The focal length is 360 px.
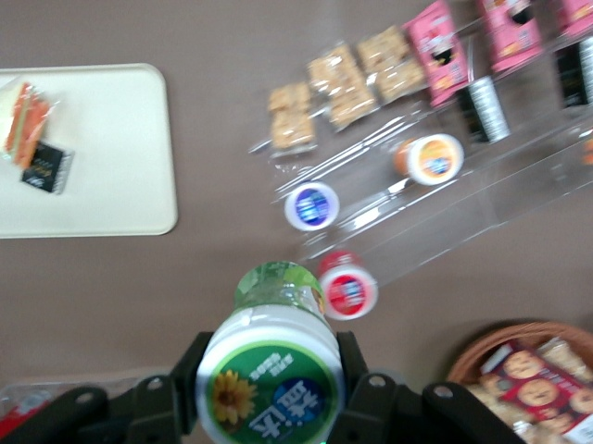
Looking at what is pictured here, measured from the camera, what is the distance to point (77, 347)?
0.639m

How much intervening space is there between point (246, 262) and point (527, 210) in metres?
0.467

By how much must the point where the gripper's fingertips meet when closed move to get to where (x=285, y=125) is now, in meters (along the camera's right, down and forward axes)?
(-0.011, -0.193, 0.355)

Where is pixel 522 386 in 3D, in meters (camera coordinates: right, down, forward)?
(0.339, 0.251, 0.541)

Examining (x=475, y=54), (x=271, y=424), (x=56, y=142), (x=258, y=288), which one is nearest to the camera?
(x=271, y=424)

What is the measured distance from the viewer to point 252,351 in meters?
0.122

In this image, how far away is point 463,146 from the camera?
0.556 metres

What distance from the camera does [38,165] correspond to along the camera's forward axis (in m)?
0.549

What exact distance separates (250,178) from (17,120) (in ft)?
1.126

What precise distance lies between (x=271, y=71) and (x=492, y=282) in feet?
1.638

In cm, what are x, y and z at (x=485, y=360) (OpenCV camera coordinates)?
(31.1, 23.2, 59.5)

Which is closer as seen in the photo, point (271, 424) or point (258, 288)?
point (271, 424)

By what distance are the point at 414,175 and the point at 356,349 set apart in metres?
0.311

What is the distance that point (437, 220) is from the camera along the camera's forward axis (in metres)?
0.580

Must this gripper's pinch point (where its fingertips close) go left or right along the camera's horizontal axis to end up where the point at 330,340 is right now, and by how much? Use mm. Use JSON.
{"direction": "right", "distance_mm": 21}

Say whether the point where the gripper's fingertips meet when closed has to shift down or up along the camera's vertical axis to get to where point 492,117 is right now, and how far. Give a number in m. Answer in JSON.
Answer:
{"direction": "up", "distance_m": 0.176}

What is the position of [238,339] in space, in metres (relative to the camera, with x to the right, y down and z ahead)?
(-0.021, 0.040, 0.122)

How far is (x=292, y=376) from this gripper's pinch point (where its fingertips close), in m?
0.033

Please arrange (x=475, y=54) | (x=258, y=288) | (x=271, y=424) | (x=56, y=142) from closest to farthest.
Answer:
(x=271, y=424) → (x=258, y=288) → (x=475, y=54) → (x=56, y=142)

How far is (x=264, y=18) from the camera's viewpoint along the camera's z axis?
532mm

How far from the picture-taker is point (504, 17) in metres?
0.464

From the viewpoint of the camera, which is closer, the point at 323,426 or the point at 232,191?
the point at 323,426

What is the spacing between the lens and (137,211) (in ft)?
1.932

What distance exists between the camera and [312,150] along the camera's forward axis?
1.846 feet

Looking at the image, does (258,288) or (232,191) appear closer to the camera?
(258,288)

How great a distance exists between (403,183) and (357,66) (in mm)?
192

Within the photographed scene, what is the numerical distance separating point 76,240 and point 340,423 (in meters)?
0.654
